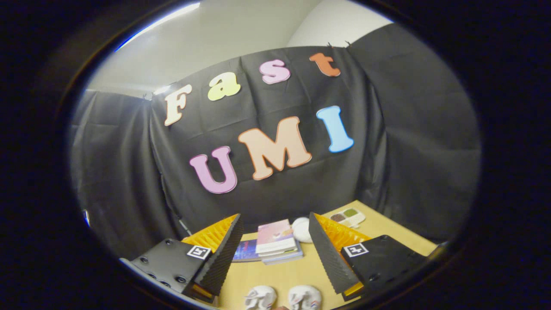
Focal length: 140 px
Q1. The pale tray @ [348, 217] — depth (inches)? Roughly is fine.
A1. approx. 23 in

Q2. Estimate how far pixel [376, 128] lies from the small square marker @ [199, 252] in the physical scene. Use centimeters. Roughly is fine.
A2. approx. 102 cm

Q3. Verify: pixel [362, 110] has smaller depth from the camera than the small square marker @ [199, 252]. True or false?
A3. false

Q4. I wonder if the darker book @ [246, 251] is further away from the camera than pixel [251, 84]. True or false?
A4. false

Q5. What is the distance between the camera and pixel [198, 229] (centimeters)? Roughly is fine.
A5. approx. 83 cm

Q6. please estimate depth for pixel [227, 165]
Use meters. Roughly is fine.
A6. approx. 0.83 m

